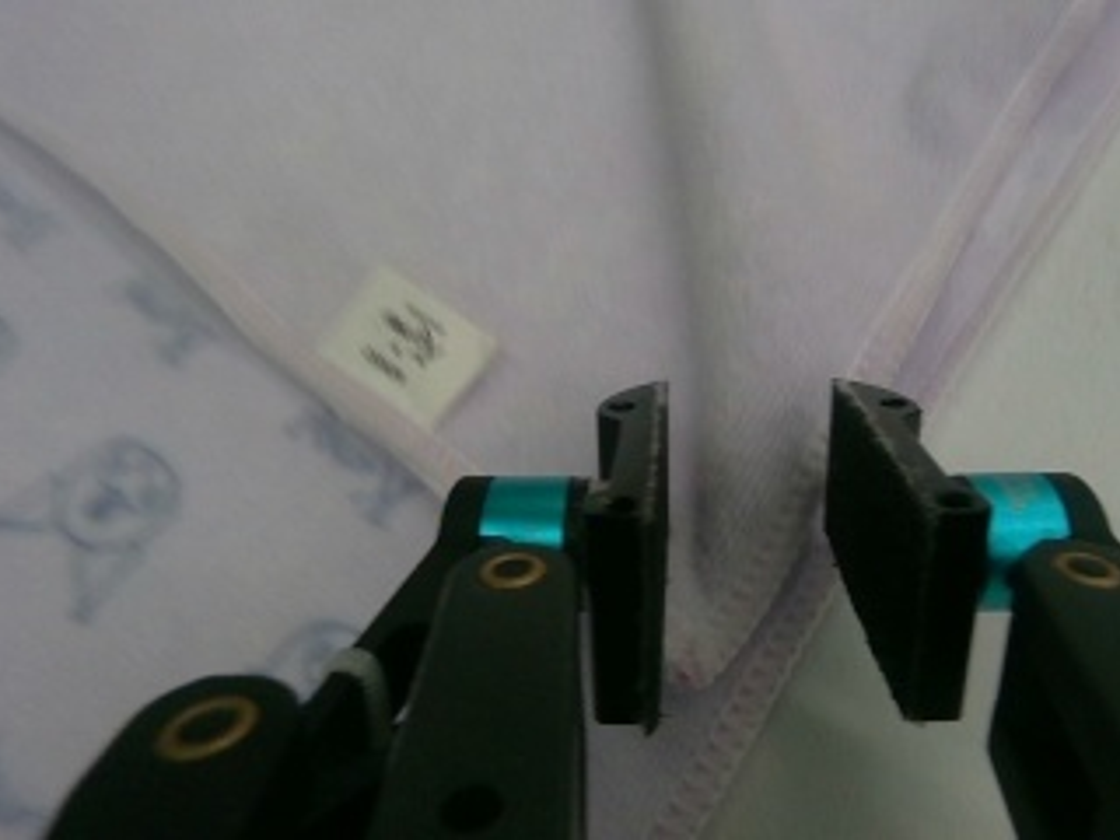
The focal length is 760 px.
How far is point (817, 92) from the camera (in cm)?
16.9
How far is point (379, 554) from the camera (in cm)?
11.8
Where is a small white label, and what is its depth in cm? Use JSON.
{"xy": [407, 344], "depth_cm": 13.9}
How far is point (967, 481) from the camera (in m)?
0.080
